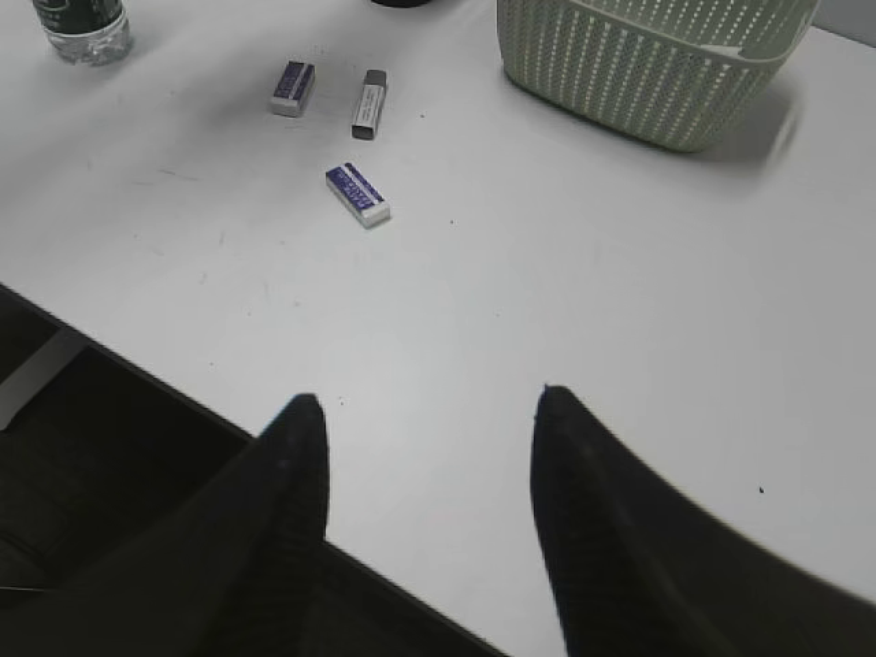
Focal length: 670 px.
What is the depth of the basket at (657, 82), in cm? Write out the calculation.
True size ≈ 18.1 cm
Edge pixels: (507, 76), (772, 76)
Apparent size = 772 - 507 = 265 px
Depth = focal length · true size / apparent size = 670 · 18.1 / 265 = 45.8 cm
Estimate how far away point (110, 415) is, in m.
1.16
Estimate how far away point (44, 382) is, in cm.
118.2
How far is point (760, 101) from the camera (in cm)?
52.5
